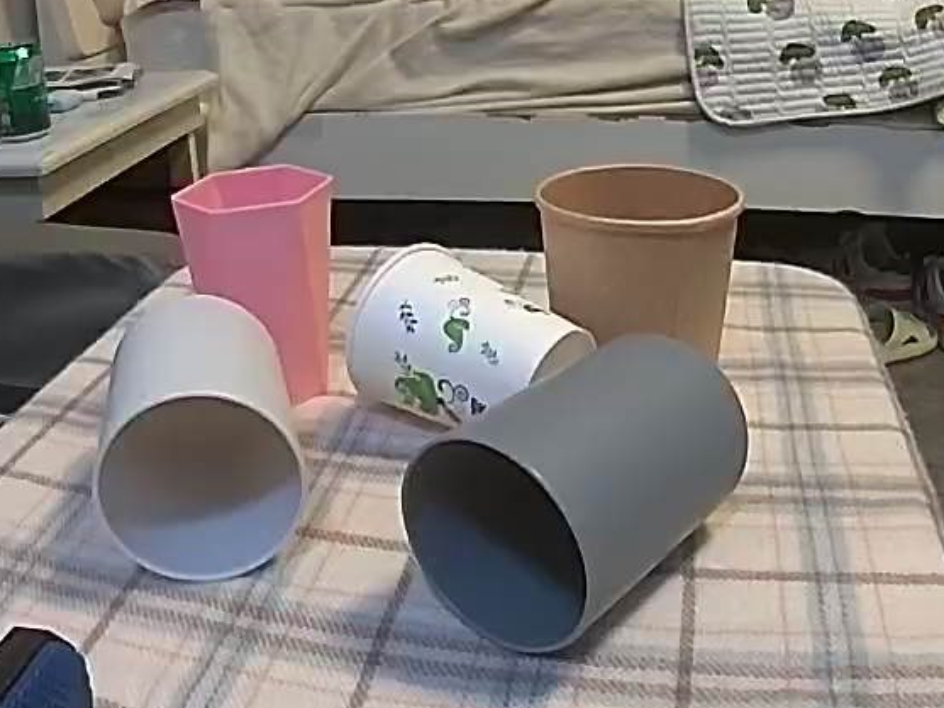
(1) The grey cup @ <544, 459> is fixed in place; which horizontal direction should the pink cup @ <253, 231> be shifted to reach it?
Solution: Right.
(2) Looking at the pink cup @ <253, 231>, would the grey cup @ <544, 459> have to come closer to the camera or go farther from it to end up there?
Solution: Farther.
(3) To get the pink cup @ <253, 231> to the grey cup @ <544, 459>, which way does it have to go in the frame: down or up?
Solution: Down.
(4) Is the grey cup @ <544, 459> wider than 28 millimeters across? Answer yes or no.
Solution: Yes.
